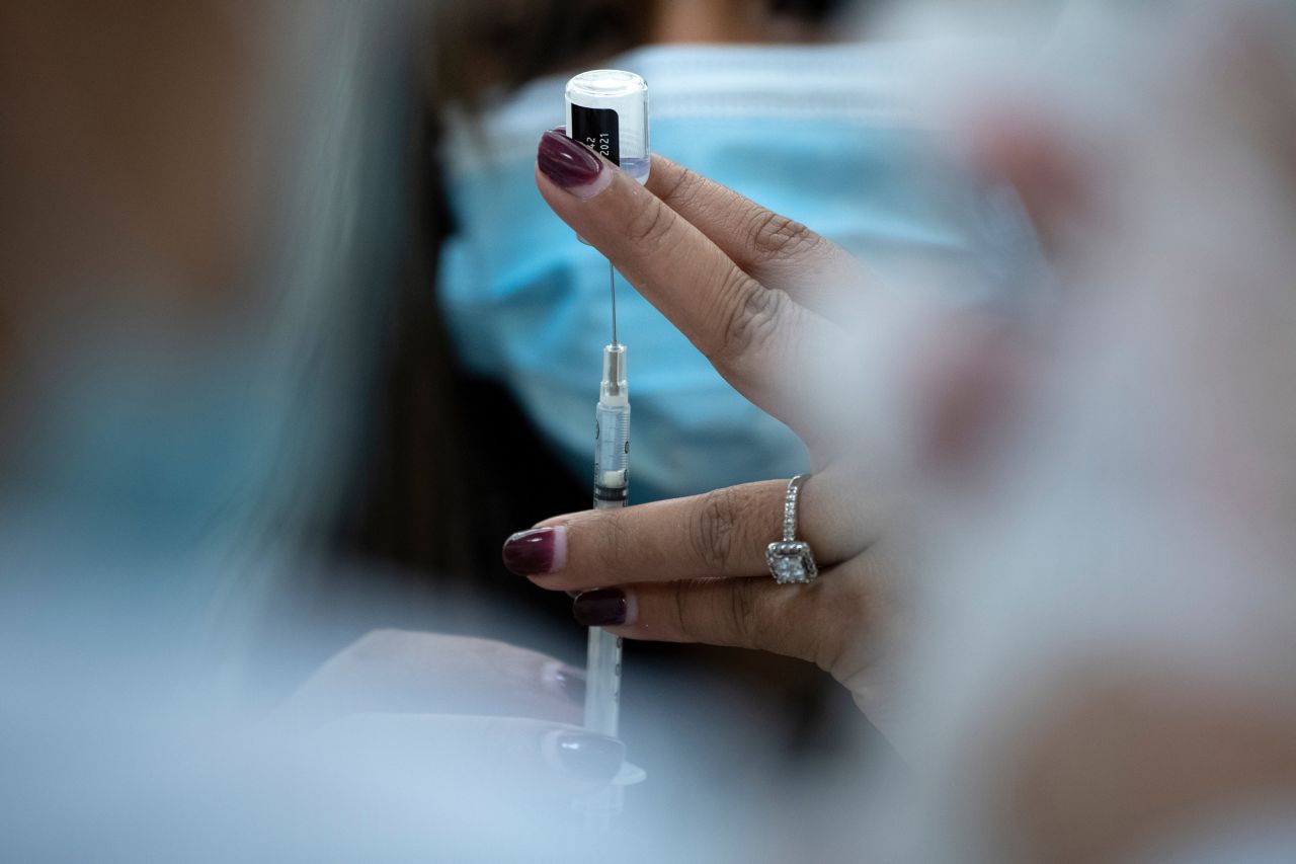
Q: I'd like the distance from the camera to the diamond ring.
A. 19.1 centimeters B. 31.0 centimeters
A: B
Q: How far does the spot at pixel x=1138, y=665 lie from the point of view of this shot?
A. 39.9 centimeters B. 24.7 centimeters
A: B
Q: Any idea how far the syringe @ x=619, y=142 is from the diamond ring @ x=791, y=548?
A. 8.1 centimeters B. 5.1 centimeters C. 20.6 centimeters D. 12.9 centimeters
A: A
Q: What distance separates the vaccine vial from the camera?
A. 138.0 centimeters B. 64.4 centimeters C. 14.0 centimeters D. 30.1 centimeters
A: D
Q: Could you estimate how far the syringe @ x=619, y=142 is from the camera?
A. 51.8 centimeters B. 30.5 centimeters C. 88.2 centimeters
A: B
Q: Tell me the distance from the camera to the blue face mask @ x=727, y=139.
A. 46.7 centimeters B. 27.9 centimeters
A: A
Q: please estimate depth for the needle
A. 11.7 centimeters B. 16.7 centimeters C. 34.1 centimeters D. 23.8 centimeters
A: C
